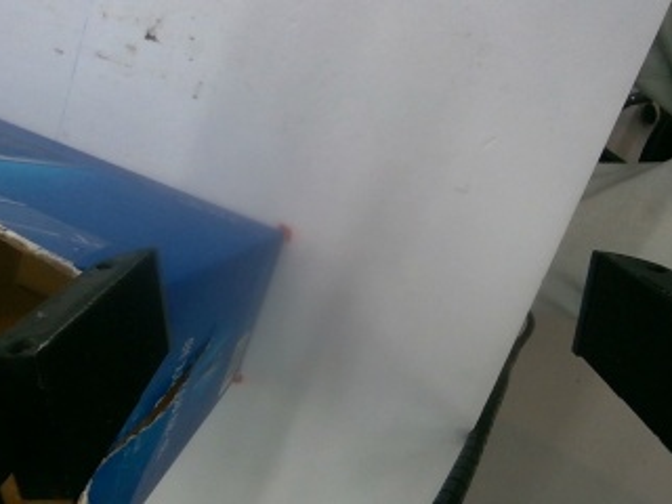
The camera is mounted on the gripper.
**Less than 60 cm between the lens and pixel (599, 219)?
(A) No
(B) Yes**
(B)

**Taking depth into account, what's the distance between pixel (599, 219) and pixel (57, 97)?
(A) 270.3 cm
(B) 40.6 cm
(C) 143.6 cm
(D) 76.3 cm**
(B)

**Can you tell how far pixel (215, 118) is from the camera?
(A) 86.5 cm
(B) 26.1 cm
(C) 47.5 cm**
(B)

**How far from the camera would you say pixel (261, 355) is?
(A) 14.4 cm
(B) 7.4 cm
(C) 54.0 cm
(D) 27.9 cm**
(D)

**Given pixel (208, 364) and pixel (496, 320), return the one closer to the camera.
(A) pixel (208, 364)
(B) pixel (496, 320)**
(A)

